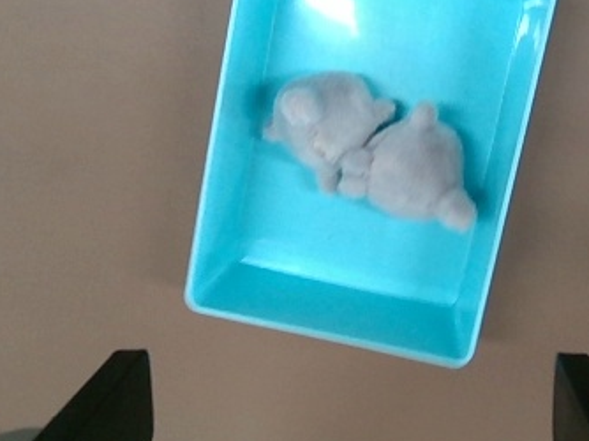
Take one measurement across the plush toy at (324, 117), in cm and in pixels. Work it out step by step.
True span ≈ 8.6 cm
Edge pixels: (295, 156), (357, 76)
Span in pixels = √((357 - 295)² + (156 - 76)²) = 101 px
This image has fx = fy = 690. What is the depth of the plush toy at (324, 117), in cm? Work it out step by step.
Depth = focal length × true span / span in pixels = 690 × 8.6 / 101 = 58.8 cm
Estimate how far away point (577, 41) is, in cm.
61.6
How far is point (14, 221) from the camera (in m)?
0.665
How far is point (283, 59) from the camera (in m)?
0.631
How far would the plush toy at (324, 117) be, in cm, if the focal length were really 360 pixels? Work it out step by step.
Depth = focal length × true span / span in pixels = 360 × 8.6 / 101 = 30.7 cm
